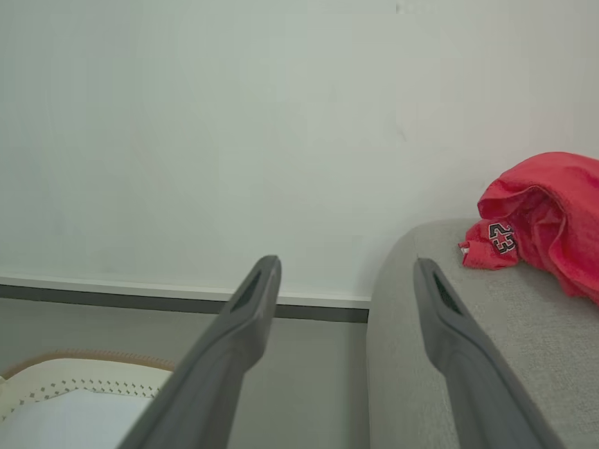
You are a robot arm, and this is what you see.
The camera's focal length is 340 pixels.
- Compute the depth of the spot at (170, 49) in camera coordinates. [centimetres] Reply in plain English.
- The depth at the spot at (170, 49) is 54.3 cm.
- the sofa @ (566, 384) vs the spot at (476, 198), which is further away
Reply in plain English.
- Measured from the camera, the farther of the sofa @ (566, 384) and the spot at (476, 198) is the spot at (476, 198).
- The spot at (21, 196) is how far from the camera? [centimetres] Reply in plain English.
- The depth of the spot at (21, 196) is 70.3 cm.
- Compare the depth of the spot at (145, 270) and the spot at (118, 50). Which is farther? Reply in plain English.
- Out of the spot at (145, 270) and the spot at (118, 50), the one further from the camera is the spot at (145, 270).
